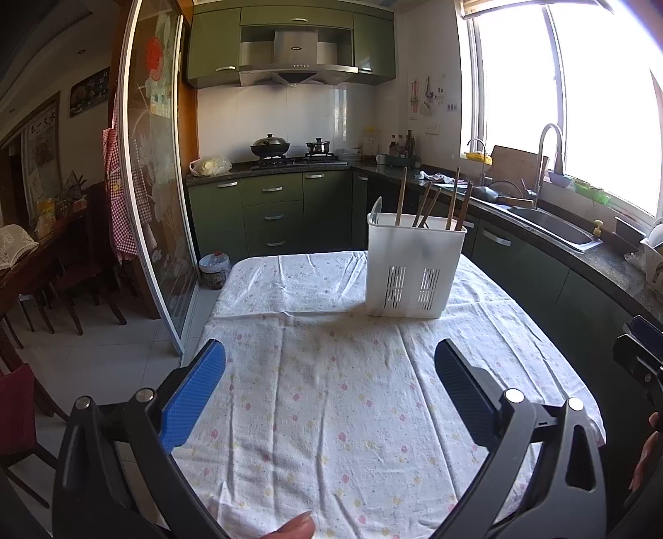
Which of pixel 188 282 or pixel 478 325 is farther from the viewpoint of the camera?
pixel 188 282

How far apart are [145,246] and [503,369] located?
126.3 centimetres

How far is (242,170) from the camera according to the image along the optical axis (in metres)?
1.781

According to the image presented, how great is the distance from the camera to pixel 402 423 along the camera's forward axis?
0.242 metres

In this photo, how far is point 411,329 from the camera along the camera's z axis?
0.379m

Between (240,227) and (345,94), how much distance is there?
5.395 ft

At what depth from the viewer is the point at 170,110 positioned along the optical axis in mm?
1178

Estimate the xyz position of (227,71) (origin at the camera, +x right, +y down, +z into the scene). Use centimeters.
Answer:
(-77.7, -152.6, 138.7)

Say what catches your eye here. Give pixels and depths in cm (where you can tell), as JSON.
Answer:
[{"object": "white spoon handle", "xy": [376, 207]}, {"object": "white flowered cloth", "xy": [332, 394], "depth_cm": 28.3}, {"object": "white plastic utensil holder", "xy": [413, 272], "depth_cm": 36.3}, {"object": "glass sliding door", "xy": [158, 187]}]

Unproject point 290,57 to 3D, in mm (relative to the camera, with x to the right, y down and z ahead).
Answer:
(-318, -1746, 1511)

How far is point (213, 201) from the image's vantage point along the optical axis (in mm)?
1704

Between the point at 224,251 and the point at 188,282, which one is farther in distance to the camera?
the point at 224,251

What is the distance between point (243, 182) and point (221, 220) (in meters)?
0.336

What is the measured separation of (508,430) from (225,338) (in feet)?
1.265

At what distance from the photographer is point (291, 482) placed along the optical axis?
18.3 cm

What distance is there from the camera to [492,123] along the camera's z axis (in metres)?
1.233

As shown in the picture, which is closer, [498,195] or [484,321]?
[484,321]

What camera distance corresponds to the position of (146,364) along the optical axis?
1097 mm
